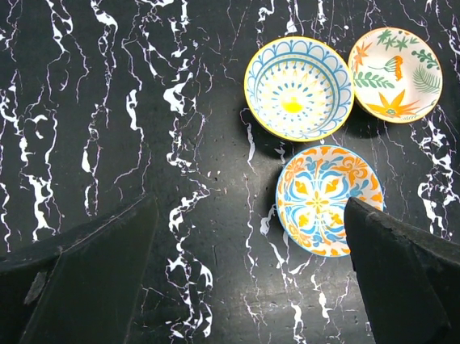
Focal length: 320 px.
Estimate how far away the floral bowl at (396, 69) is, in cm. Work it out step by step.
Real size ≈ 12.1 cm
Edges: (387, 27), (406, 122)
Apparent size = √((406 - 387)² + (122 - 27)²) = 97 px
Depth = focal length × real size / apparent size = 320 × 12.1 / 97 = 39.9 cm
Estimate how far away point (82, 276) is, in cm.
8.2
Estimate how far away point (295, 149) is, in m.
0.404
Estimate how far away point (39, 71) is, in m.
0.384
